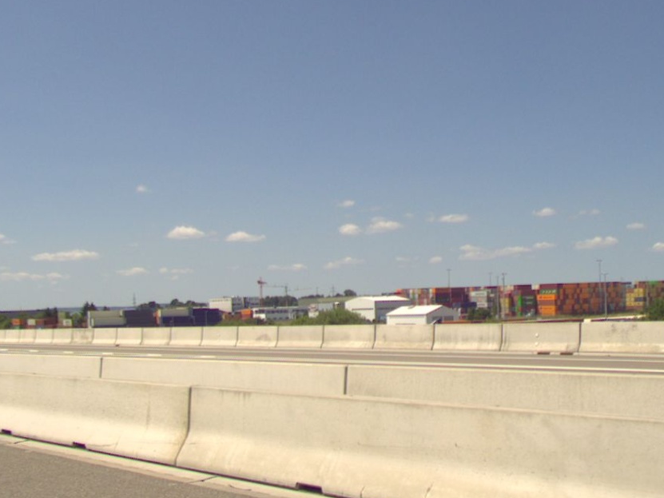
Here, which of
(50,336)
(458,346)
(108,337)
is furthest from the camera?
(50,336)

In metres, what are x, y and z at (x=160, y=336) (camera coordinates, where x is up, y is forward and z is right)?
(-5.45, 50.52, -10.79)

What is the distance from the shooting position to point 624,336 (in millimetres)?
28129

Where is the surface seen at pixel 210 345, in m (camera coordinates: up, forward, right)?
(-5.51, 46.25, -7.02)

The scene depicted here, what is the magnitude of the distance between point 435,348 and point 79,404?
1010 inches

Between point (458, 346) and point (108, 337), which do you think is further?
point (108, 337)

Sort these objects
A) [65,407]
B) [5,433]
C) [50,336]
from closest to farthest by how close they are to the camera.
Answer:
1. [65,407]
2. [5,433]
3. [50,336]

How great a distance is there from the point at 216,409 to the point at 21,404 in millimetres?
4281

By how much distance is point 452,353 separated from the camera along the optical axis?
33.4 metres

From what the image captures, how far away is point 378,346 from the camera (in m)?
36.7

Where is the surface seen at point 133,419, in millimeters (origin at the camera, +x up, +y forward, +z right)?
(-1867, 8943, -2232)

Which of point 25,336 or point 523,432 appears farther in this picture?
point 25,336

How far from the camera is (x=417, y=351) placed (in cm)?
3474

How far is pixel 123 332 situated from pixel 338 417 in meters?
49.6

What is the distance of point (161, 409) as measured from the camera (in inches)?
337

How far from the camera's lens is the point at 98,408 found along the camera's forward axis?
9.50m

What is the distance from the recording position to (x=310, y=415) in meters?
6.98

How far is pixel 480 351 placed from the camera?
32.4 metres

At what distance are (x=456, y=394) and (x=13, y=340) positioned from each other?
66.7m

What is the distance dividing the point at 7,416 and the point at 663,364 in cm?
1932

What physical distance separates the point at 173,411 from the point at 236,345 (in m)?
36.3

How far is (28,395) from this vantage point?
1077 cm

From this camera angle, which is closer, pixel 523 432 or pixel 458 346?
pixel 523 432
